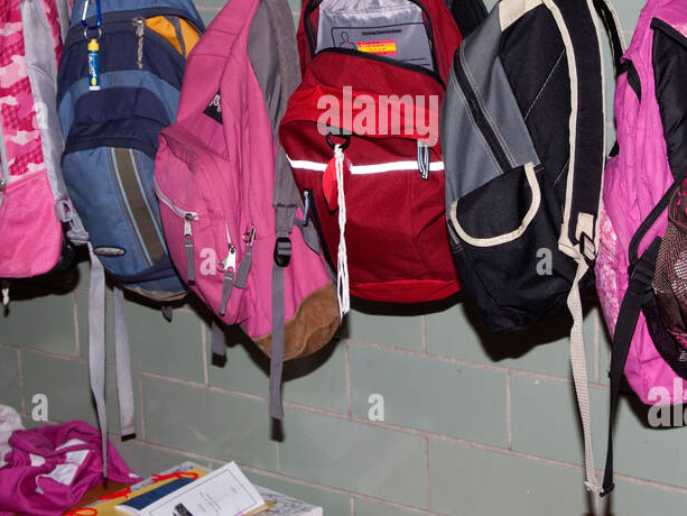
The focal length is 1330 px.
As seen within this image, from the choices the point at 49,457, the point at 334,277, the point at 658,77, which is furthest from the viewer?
the point at 49,457

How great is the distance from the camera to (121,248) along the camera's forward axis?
2.35 metres

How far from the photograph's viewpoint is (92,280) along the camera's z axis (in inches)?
98.9

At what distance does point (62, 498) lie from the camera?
2688 millimetres

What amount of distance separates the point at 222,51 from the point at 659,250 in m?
0.83

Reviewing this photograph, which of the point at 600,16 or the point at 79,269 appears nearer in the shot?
the point at 600,16

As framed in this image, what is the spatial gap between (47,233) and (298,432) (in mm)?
622

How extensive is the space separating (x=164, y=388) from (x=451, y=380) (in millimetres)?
683

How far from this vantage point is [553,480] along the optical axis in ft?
7.74

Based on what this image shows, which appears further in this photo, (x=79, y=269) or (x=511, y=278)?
(x=79, y=269)

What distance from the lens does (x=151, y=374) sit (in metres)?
2.81

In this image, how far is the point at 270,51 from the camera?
87.2 inches

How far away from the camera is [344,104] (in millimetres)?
2015

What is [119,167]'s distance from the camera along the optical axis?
2289mm

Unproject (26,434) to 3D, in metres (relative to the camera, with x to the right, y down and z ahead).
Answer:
(-0.67, 0.37, 2.84)

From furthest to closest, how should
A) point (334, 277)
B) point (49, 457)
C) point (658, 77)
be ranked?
point (49, 457), point (334, 277), point (658, 77)

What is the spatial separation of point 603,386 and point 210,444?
0.89 meters

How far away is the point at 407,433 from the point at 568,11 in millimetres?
917

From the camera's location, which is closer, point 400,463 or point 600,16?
point 600,16

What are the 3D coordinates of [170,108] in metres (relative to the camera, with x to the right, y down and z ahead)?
(-0.30, -0.26, 2.32)

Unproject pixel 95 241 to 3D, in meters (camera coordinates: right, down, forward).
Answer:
(-0.44, -0.03, 2.38)

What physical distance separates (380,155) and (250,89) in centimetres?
30

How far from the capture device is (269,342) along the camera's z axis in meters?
2.32
